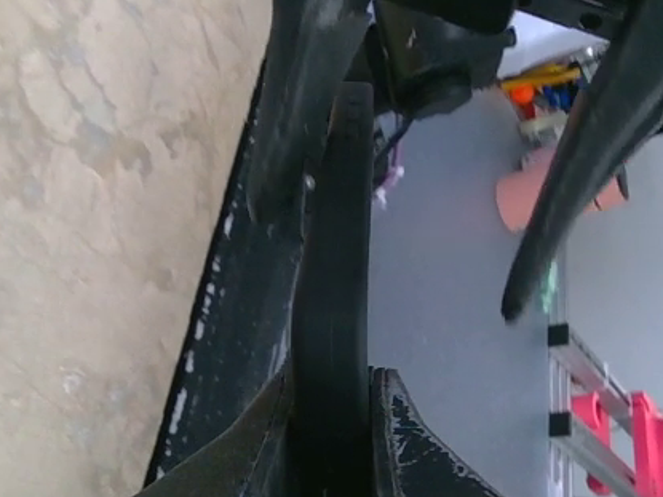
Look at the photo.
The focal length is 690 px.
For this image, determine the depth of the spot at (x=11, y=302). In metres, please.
Approx. 0.30 meters
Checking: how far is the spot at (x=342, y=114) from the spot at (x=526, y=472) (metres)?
Approx. 0.63 meters
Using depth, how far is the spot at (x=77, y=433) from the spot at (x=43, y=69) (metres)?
Approx. 0.17 meters
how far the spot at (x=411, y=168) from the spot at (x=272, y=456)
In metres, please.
Approx. 0.55 meters
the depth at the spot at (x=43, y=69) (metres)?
Approx. 0.34 meters
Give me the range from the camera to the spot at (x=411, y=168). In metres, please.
Approx. 0.62 meters
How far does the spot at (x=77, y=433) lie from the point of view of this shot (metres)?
Approx. 0.31 meters
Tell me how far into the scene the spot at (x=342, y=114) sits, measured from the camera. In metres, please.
Approx. 0.16 meters
